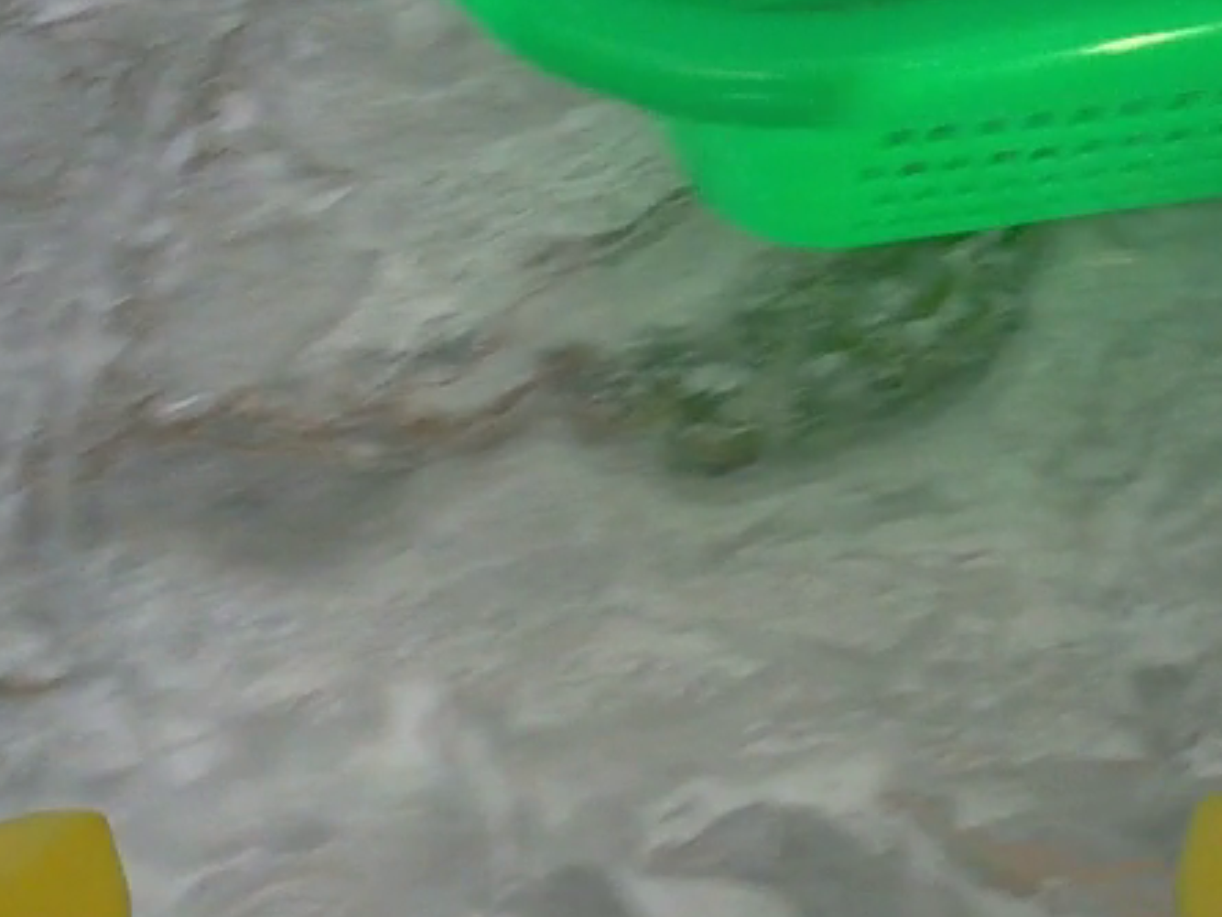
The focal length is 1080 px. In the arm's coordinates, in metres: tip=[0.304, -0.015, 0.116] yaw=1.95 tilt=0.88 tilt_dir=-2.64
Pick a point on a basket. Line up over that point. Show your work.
Basket: at (902, 12)
Going straight down, the gripper lands at: (740, 897)
Offset right in the picture ≈ 0.032 m
Offset up in the picture ≈ 0.094 m
Picture right, in the arm's axes = (cos(yaw), sin(yaw)) = (cos(1.95), sin(1.95)) = (-0.370, 0.929)
Picture up, in the arm's axes = (-sin(yaw), cos(yaw)) = (-0.929, -0.370)
Move = offset right * picture right + offset up * picture up = 0.032 * (-0.370, 0.929) + 0.094 * (-0.929, -0.370) = (-0.099, -0.005) m
Goal = tip + move = (0.304, -0.015) + (-0.099, -0.005) = (0.205, -0.020) m
Length of the move = sqrt((-0.099)^2 + (-0.005)^2) = 0.099 m
Lined up to begin with (within 0.02 m)? 0.099 >= 0.02, so no
